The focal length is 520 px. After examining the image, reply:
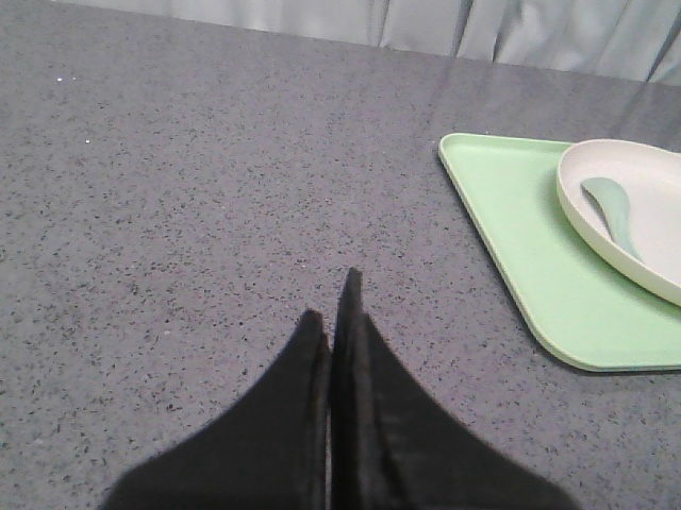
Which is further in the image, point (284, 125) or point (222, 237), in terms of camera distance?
point (284, 125)

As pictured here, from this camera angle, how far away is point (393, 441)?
6.9 cm

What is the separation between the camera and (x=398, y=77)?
62.7 cm

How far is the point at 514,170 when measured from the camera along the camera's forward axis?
1.648 feet

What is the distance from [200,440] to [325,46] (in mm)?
645

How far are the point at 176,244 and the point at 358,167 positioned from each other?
18.1cm

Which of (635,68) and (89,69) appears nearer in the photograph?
(89,69)

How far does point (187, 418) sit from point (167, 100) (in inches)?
12.60

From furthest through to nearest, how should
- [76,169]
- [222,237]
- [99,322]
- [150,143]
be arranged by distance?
[150,143] → [76,169] → [222,237] → [99,322]

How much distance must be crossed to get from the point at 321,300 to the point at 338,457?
23.5 centimetres

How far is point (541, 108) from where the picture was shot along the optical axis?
63.6 centimetres

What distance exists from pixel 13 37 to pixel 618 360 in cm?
59.4

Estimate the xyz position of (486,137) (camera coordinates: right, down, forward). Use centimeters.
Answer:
(14.4, -9.3, 52.0)

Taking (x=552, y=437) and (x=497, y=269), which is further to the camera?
(x=497, y=269)

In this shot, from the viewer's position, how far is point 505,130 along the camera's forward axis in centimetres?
57.3

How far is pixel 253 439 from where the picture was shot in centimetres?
6.8

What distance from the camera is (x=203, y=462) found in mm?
62

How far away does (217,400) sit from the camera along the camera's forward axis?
10.47 inches

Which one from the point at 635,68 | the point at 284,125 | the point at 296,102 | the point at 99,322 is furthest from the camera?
the point at 635,68

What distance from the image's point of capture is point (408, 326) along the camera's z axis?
0.327m

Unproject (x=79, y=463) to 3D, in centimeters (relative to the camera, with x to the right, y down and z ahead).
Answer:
(-11.5, 10.2, 23.1)

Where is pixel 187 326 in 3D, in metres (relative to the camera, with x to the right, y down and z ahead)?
(-0.087, 0.054, 0.296)

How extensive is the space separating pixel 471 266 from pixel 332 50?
0.381 m
